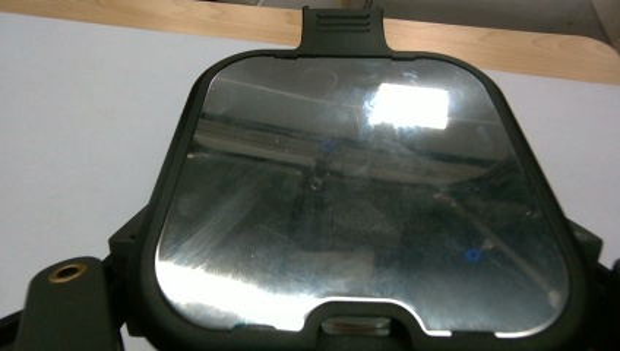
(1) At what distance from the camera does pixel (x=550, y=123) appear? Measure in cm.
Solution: ~18.7 cm
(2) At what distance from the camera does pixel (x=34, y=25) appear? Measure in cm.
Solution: ~27.0 cm
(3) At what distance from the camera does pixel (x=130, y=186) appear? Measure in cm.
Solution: ~17.0 cm
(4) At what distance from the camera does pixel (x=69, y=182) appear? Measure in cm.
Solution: ~17.3 cm
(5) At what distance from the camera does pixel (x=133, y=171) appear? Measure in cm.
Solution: ~17.6 cm
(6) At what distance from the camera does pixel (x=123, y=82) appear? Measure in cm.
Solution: ~22.1 cm
